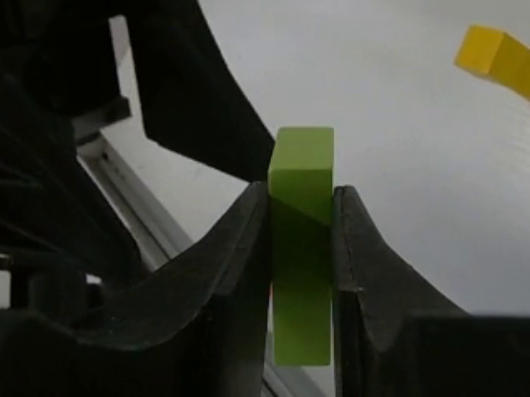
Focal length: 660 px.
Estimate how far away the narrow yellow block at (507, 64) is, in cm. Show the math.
Actual size ≈ 2.4 cm
Edge pixels: (499, 82), (518, 42)
Size in the image = √((518 - 499)² + (82 - 42)²) = 44 px
Distance from the camera = focal length · actual size / size in the image = 660 · 2.4 / 44 = 36.0 cm
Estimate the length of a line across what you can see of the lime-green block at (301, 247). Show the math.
Actual size ≈ 5.5 cm
Edge pixels: (301, 128), (301, 364)
Size in the image = 364 - 128 = 236 px
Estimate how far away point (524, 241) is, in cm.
38.7
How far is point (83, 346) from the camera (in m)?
0.04
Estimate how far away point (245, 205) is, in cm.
12.6
